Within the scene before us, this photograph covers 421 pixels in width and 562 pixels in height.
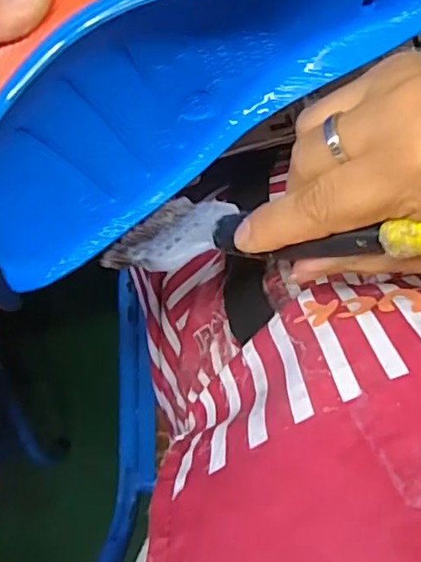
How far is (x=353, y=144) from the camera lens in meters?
0.179

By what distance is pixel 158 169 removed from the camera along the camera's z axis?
262mm

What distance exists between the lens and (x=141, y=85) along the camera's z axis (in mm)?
226

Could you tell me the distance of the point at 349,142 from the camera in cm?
17.9

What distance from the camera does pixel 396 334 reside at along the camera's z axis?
0.656 feet

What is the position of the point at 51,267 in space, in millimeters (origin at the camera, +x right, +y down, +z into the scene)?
(-66, -9, 258)

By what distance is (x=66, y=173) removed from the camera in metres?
0.242

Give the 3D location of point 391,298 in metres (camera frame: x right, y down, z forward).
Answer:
(0.073, 0.006, 0.222)

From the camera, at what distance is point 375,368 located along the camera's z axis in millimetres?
190

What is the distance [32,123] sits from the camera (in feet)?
0.709

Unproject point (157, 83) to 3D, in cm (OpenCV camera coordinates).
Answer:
(-2.0, -8.2, 22.8)

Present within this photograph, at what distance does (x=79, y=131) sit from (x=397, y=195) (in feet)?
0.431

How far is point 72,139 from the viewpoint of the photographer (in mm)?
232
